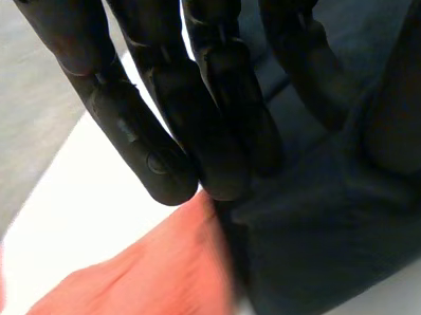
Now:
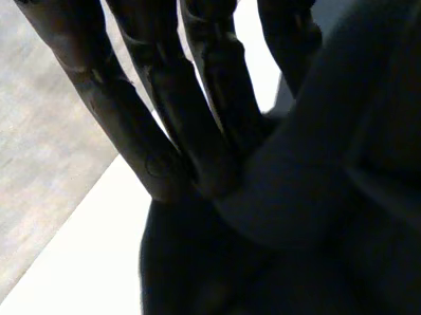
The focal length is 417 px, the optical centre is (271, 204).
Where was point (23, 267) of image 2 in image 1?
[47, 161]
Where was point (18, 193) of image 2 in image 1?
[34, 91]
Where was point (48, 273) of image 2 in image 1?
[73, 162]
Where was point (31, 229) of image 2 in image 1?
[50, 126]
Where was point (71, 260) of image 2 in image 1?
[95, 149]
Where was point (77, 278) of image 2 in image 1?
[106, 161]
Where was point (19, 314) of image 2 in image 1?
[54, 197]
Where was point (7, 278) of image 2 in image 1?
[34, 170]
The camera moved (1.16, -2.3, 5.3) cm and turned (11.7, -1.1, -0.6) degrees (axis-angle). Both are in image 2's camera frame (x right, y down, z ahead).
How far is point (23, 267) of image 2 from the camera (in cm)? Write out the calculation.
In image 1: (47, 161)
Lens distortion: small
Without the rotation = (47, 161) rotated by (-11.7, 1.1, 0.6) degrees = (57, 244)
Disparity in x = 57 − 23 = 34 px
Pixels from centre = 57 − 271 = -214 px
Depth = (focal length × move right − pixels from centre × move ahead) ÷ disparity = (417 × 1.16 − (-214) × 5.3) ÷ 34 = (483.72 − (-1134.2)) ÷ 34 = 1617.92 ÷ 34 = 47.6 cm
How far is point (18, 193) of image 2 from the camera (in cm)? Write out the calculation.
In image 1: (34, 91)
Lens distortion: small
Without the rotation = (34, 91) rotated by (-11.7, 1.1, 0.6) degrees = (53, 177)
Disparity in x = 53 − 18 = 35 px
Pixels from centre = 53 − 271 = -218 px
Depth = (focal length × move right − pixels from centre × move ahead) ÷ disparity = (417 × 1.16 − (-218) × 5.3) ÷ 35 = (483.72 − (-1155.4)) ÷ 35 = 1639.12 ÷ 35 = 46.8 cm
